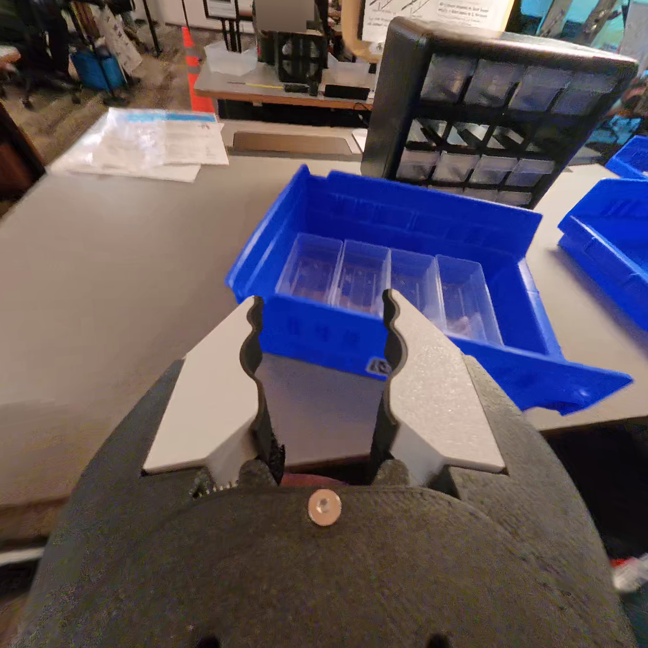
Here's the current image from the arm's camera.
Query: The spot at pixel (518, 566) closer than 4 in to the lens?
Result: Yes.
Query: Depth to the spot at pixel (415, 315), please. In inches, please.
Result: 4.4 in or so.
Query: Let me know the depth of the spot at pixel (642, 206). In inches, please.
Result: Close to 16.9 in.
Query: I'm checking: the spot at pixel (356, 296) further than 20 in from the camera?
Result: No.
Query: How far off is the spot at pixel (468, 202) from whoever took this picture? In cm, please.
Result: Approximately 30.5 cm.
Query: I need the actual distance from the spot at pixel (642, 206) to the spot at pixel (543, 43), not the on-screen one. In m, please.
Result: Just about 0.307 m.
